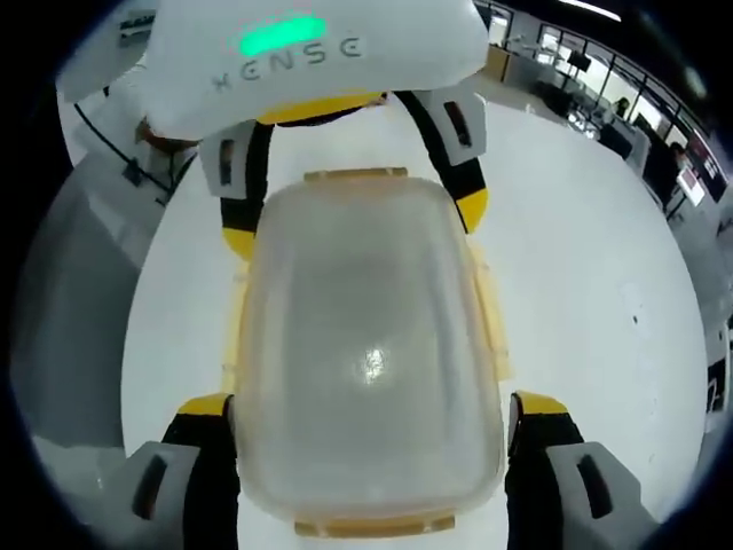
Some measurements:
In camera coordinates, pixel <231, 405> has a depth of 8 centimetres.
Between pixel <525, 187> and pixel <380, 221>, the one lying at greater depth is pixel <525, 187>.
The direct distance between pixel <231, 405> and pixel <525, 187> works out to 35 centimetres.
The range from the camera to pixel <234, 423> is 8 centimetres.
The 3D distance between pixel <234, 423> and pixel <536, 242> comes to 28 centimetres.
The depth gap between pixel <430, 123> and the farther pixel <536, 209> is 15 centimetres.
Pixel <536, 242> is at a depth of 20 centimetres.
A straight line from pixel <536, 209> to pixel <380, 221> would be 23 centimetres long.
